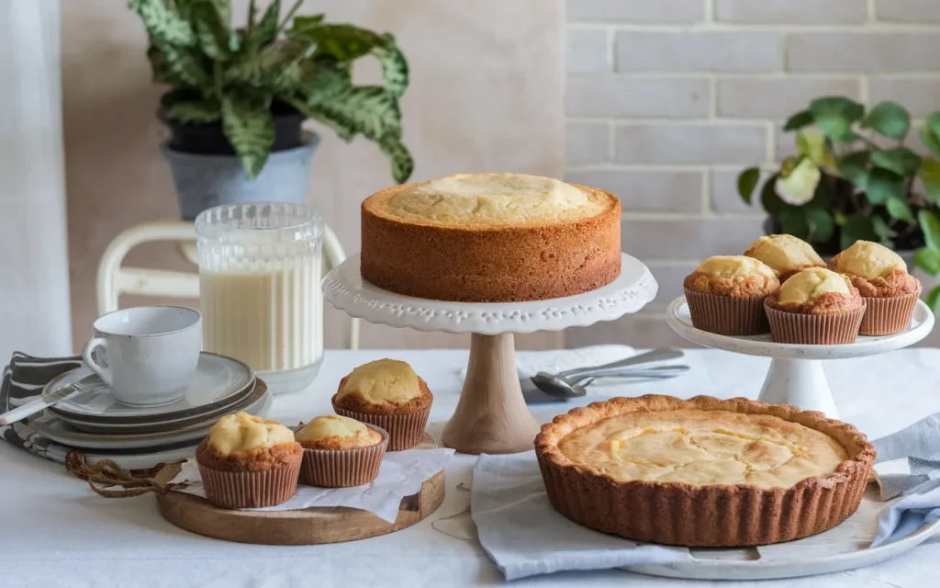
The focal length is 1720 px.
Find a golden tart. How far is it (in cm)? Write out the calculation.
Position in the image: (704, 469)
Edge pixels: (541, 463), (867, 477)
Size in pixels = √((867 − 541)² + (477 − 463)²) = 326 px
True size ≈ 24.8 cm
Depth = focal length × true size ÷ size in pixels = 1720 × 24.8 ÷ 326 = 130.8 cm
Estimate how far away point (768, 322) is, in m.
1.487
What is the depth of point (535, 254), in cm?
141.4
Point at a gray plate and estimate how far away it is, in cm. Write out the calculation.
Position in the image: (139, 439)
Edge pixels: (40, 434), (266, 413)
Size in pixels = √((266 − 40)² + (434 − 413)²) = 227 px
True size ≈ 18.8 cm
Depth = focal length × true size ÷ size in pixels = 1720 × 18.8 ÷ 227 = 142.4 cm
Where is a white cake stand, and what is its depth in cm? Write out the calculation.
Position in the image: (488, 344)
Edge pixels: (325, 297), (647, 302)
Size in pixels = √((647 − 325)² + (302 − 297)²) = 322 px
True size ≈ 27.5 cm
Depth = focal length × true size ÷ size in pixels = 1720 × 27.5 ÷ 322 = 146.9 cm
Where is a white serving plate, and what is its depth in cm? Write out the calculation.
Position in the image: (488, 315)
Edge pixels: (328, 301), (655, 296)
Size in pixels = √((655 − 328)² + (301 − 296)²) = 327 px
True size ≈ 26.7 cm
Depth = focal length × true size ÷ size in pixels = 1720 × 26.7 ÷ 327 = 140.4 cm
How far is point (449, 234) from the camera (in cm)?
140.9
